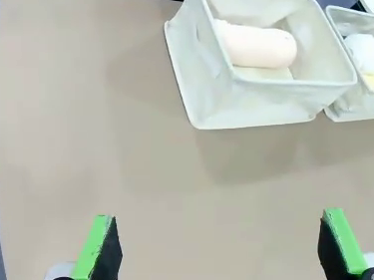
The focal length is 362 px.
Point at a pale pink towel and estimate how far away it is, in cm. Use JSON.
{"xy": [257, 47], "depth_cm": 62.9}
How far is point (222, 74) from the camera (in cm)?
49.4
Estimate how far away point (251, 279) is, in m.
0.482
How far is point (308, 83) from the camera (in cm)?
52.5
